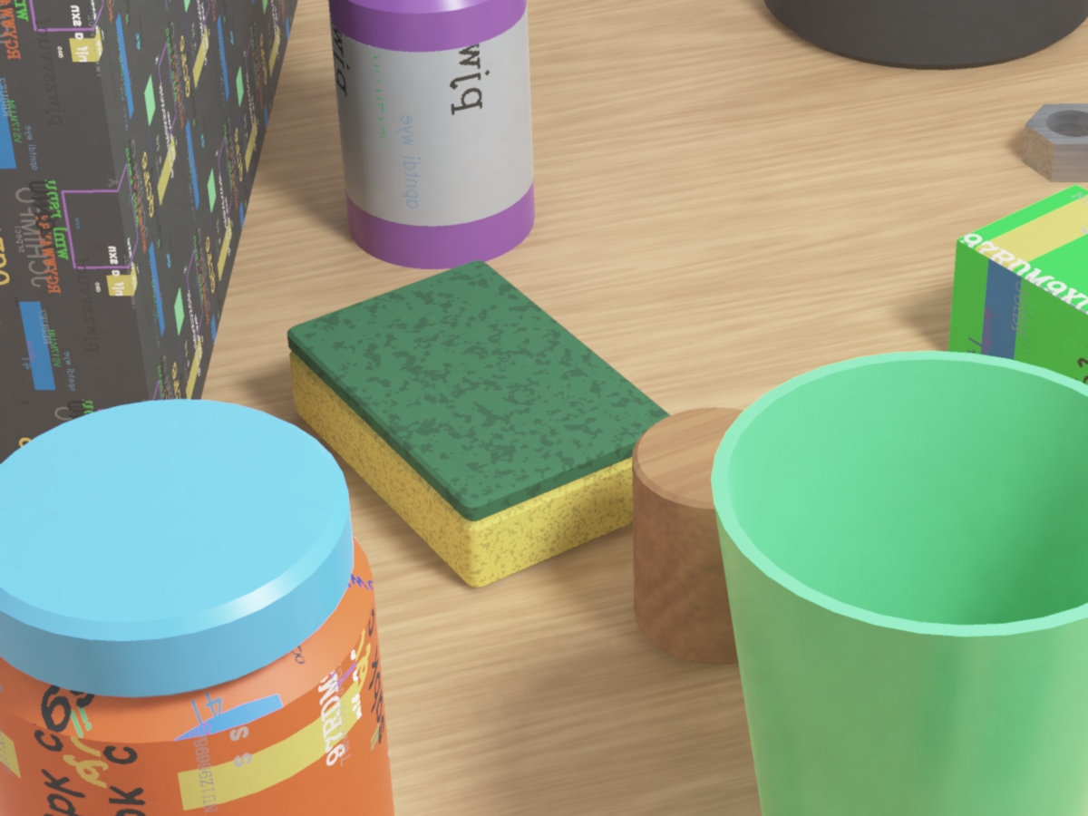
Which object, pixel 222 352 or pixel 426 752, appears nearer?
pixel 426 752

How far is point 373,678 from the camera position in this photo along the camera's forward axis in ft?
1.326

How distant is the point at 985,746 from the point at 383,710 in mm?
115

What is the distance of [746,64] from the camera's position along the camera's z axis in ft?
2.730

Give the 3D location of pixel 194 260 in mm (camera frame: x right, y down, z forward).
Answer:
(-95, -40, 673)

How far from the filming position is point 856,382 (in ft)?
1.657

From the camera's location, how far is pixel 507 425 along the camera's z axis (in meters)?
0.620

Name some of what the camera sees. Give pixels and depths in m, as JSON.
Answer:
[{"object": "sponge", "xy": [474, 418], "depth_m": 0.623}]

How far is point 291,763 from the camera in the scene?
15.28 inches

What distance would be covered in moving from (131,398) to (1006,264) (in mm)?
230

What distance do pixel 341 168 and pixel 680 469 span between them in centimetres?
25.2

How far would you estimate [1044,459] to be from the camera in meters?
0.505

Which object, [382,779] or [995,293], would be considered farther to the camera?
[995,293]

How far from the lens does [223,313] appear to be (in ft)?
2.353

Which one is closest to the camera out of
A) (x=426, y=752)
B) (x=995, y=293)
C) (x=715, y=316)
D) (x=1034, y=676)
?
(x=1034, y=676)

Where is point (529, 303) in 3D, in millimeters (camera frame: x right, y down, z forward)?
(-4, -28, 666)

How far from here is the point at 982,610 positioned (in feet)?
1.735

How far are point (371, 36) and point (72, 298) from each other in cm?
14.2
